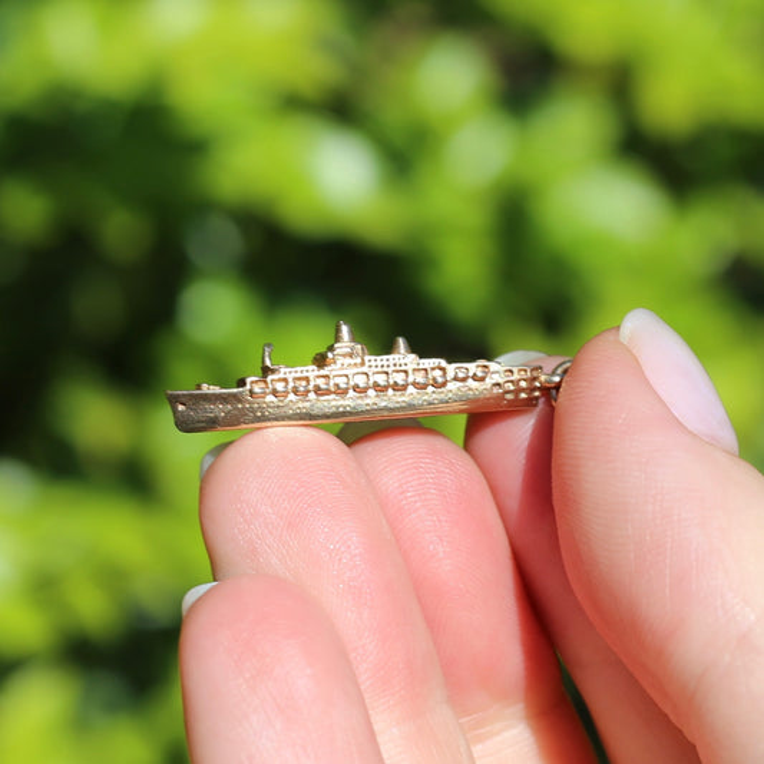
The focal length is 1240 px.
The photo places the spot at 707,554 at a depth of 0.10 m.
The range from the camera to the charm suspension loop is 0.12 m.
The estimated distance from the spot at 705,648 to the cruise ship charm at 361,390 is 0.04 m.
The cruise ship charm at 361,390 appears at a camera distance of 0.11 m.
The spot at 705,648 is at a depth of 0.09 m.
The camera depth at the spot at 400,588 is 0.11 m.
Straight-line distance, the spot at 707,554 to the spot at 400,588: 0.03 m.
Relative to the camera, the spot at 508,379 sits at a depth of 0.12 m.
